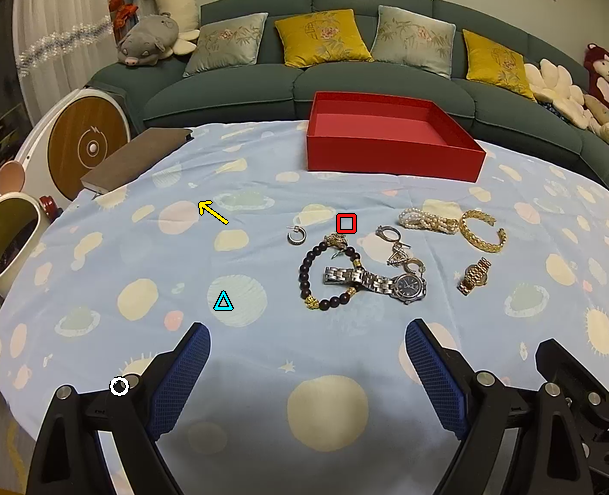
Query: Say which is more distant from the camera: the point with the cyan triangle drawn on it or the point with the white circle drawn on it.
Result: The farther one is the point with the cyan triangle drawn on it.
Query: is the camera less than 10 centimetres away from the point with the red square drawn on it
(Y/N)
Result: N
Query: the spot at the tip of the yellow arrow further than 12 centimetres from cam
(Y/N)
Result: Y
